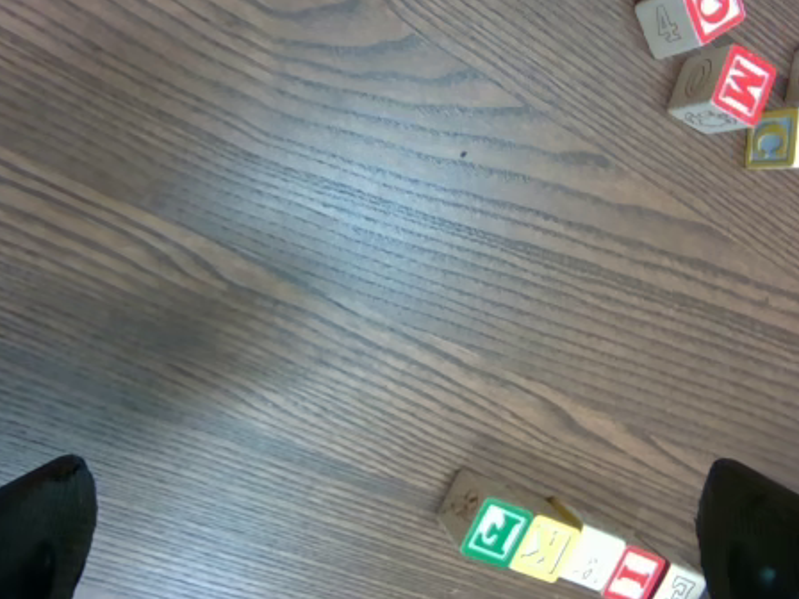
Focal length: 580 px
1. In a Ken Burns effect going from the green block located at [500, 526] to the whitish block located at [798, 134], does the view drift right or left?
right
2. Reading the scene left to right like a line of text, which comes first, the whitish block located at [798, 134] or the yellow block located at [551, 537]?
the yellow block
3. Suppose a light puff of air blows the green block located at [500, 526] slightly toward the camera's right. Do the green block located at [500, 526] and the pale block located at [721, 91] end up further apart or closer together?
closer together
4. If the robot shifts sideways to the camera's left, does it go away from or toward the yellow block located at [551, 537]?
away from
